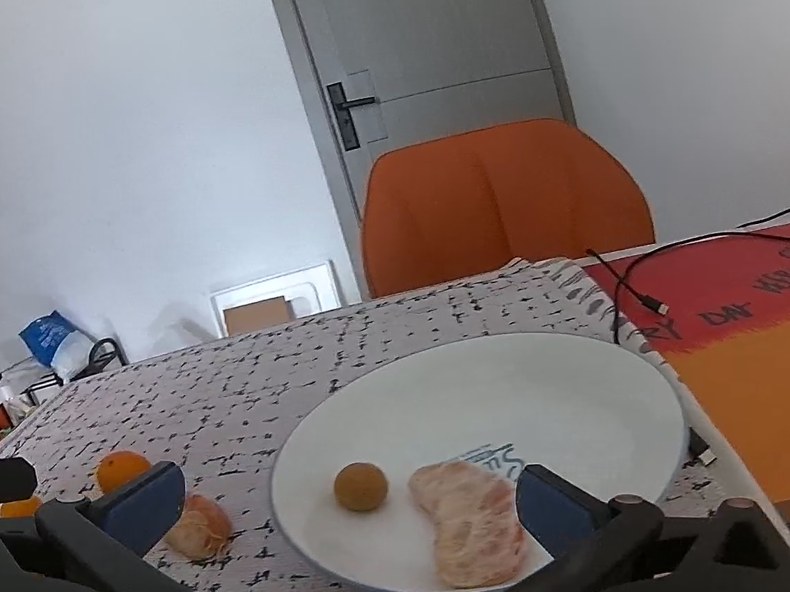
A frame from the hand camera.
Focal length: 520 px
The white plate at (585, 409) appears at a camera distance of 0.264 metres.
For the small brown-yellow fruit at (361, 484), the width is 0.027 metres.
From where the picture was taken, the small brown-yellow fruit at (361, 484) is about 0.252 metres away.
